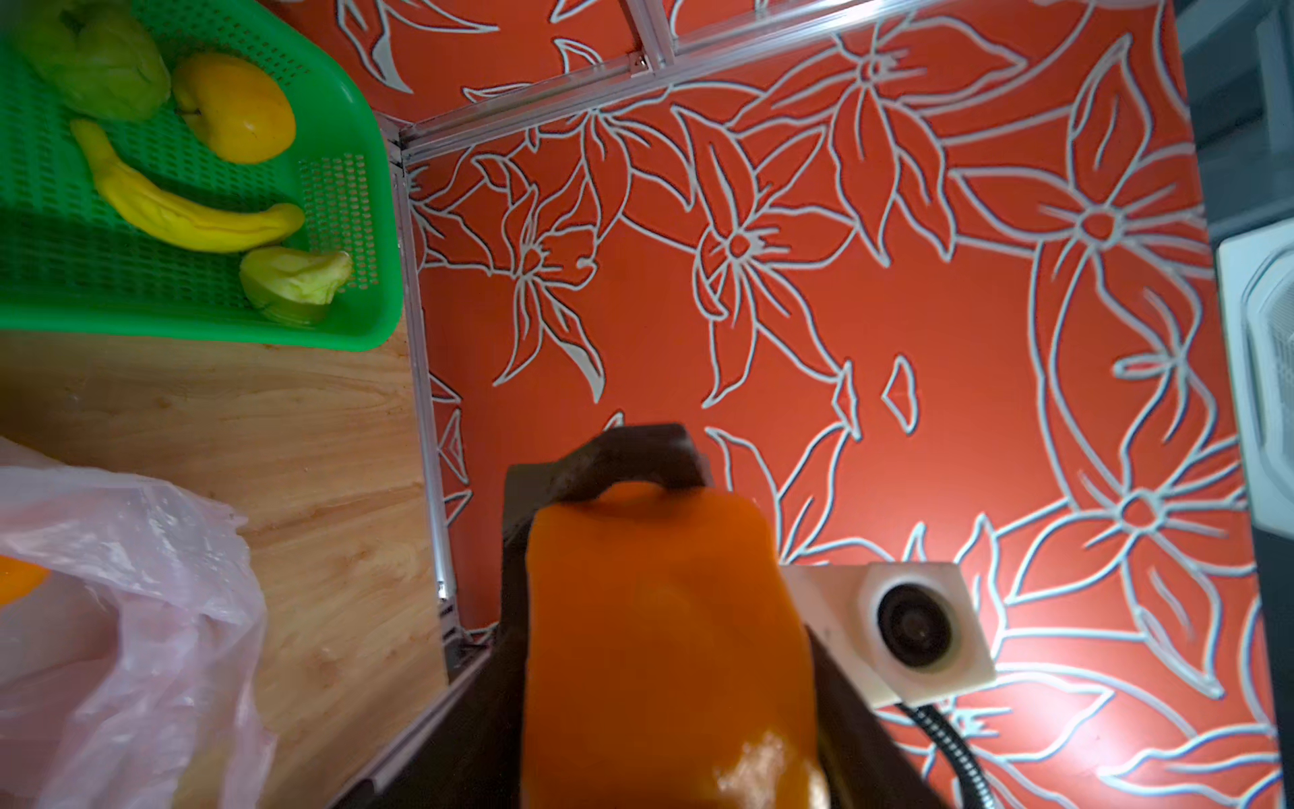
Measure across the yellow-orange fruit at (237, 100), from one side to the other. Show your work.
Actual size ≈ 7.6 cm
Opposite edges: (195, 135), (269, 76)
Size in the image = √((269 - 195)² + (135 - 76)²) = 95 px
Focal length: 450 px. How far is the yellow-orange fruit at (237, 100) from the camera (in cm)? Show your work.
Distance from the camera = focal length × actual size / size in the image = 450 × 7.6 / 95 = 36.0 cm
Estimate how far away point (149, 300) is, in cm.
35.5
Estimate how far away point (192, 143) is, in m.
0.395
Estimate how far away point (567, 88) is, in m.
0.625
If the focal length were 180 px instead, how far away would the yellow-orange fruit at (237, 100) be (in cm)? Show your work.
Distance from the camera = focal length × actual size / size in the image = 180 × 7.6 / 95 = 14.4 cm
